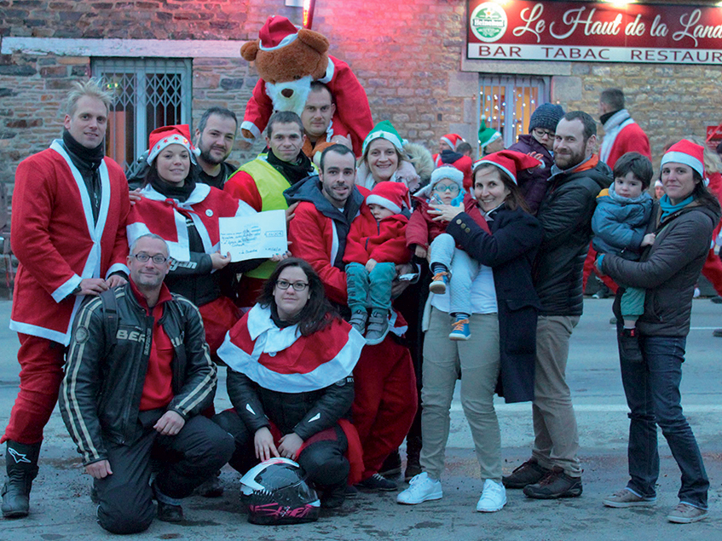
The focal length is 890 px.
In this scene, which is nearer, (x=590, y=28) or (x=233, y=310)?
(x=233, y=310)

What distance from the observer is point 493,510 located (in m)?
4.13

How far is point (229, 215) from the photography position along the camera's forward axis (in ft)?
15.0

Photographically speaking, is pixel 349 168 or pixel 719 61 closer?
pixel 349 168

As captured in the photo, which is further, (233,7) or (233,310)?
(233,7)

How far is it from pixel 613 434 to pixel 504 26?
11009mm

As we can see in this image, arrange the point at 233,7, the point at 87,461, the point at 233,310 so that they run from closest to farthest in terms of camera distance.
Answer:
the point at 87,461 → the point at 233,310 → the point at 233,7

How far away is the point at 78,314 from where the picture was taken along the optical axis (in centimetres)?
395

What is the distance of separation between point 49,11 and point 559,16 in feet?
27.9

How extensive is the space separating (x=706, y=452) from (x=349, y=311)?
2310mm

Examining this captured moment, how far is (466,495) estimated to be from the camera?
4440 mm

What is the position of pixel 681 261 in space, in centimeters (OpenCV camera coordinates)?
(145, -4, 405)

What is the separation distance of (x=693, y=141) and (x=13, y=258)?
1188 centimetres

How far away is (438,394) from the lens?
14.1 feet

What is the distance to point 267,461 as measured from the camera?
4.06m

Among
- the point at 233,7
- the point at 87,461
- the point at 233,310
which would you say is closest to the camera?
the point at 87,461

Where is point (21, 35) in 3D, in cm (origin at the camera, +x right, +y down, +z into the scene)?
(-540, -375, 1416)

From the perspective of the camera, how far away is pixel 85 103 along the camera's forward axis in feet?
13.4

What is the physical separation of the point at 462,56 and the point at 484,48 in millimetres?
416

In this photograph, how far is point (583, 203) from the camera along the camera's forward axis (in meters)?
4.30

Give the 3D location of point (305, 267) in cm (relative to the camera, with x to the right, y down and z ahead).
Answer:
(-26, -1, 426)

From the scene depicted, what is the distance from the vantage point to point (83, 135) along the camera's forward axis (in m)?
4.10

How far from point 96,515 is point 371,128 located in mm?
2724
